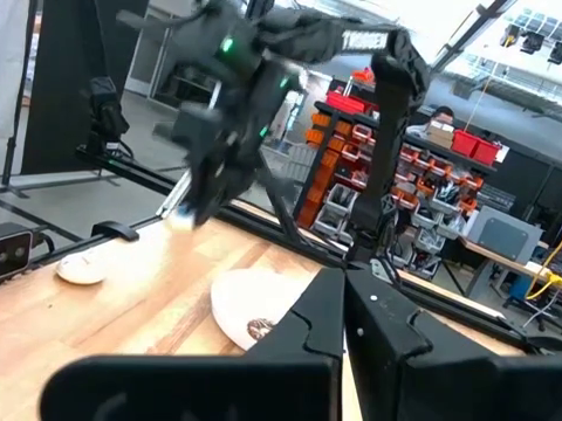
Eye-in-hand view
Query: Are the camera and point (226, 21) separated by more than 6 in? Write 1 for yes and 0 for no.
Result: 1
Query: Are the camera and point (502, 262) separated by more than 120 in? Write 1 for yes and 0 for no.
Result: 0
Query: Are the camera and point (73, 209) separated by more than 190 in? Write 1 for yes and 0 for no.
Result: 0
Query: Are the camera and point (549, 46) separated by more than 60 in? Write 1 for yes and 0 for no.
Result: 1
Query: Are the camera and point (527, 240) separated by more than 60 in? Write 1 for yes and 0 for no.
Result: 1
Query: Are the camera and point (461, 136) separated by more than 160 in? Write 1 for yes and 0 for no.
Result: 0
